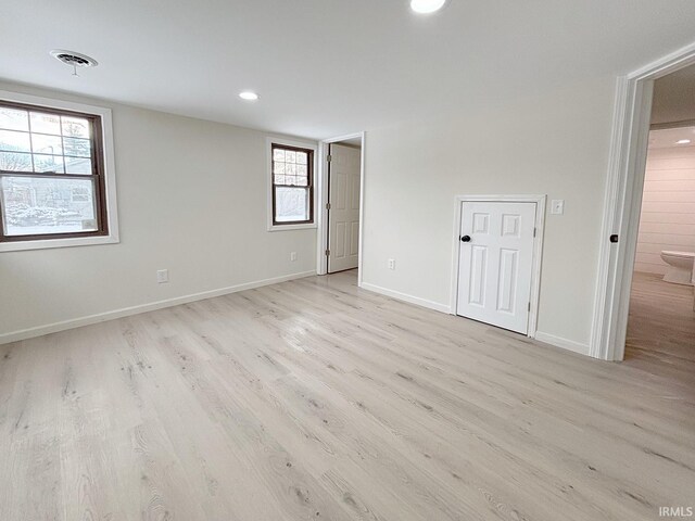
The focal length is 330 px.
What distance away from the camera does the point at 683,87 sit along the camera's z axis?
2.73 m

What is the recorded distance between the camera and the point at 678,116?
3.57m

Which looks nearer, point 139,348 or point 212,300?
point 139,348

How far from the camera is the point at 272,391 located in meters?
2.19

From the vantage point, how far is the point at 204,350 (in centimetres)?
278

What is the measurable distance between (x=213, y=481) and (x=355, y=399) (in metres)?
0.90

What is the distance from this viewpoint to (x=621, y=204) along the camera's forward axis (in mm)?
2496

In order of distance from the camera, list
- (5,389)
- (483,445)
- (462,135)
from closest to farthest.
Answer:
(483,445), (5,389), (462,135)

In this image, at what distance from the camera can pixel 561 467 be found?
1.58 metres

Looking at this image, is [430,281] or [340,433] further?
[430,281]

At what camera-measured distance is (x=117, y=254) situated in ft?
11.3

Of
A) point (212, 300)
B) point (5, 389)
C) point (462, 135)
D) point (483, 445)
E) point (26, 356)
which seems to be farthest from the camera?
point (212, 300)

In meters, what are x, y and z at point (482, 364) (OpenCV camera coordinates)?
(1.05, 0.80, 2.59)

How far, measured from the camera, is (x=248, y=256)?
15.1ft

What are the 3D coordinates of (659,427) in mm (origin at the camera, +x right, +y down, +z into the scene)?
(1754, 937, 1875)

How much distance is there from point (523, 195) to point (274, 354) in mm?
2595

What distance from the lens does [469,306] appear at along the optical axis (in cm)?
356

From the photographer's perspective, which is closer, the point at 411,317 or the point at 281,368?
the point at 281,368

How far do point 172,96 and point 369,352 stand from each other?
2.89m

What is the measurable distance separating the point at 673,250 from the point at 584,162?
4639 millimetres

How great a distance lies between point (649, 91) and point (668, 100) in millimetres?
1028

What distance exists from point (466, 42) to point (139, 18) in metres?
1.82

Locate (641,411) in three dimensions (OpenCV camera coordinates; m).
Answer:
(1.77, 0.91, 2.01)
